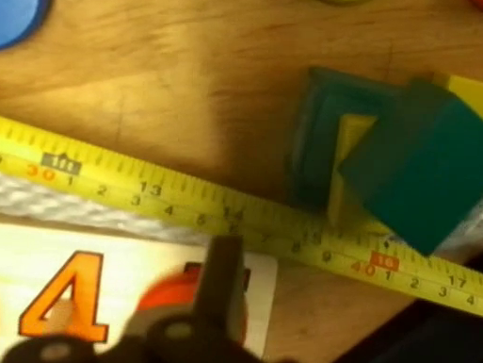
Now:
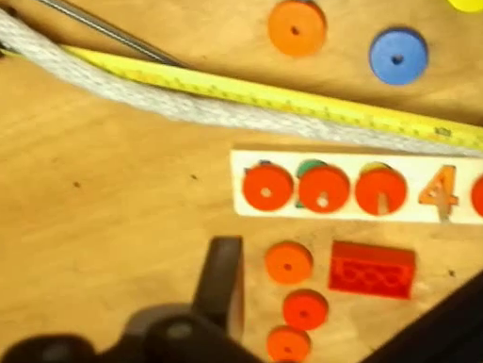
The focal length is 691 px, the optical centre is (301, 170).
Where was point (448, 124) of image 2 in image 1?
[76, 149]
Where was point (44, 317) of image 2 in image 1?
out of view
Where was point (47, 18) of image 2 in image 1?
out of view
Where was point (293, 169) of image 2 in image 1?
out of view
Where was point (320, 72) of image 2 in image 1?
out of view
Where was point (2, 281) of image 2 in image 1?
out of view
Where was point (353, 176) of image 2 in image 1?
out of view
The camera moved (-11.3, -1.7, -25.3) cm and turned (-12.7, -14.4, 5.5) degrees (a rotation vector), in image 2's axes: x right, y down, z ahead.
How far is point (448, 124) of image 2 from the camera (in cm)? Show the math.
Match in image 1: (76, 149)
Lens distortion: small
With the camera's turn undone = (76, 149) rotated by (12.7, 14.4, -5.5) degrees = (246, 10)
Parallax in x = 246 - 448 = -202 px
Pixels from centre = 246 - 301 = -55 px
Depth = (focal length * move right - pixels from centre * move ahead) / parallax = (691 * (-11.3) - (-55) * (-25.3)) / (-202) = (-7808.3 - 1391.5) / (-202) = -9199.8 / (-202) = 45.5 cm
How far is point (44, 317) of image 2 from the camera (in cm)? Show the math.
Match in image 1: out of view, so can't triangulate
Estimated depth ~ 60.1 cm
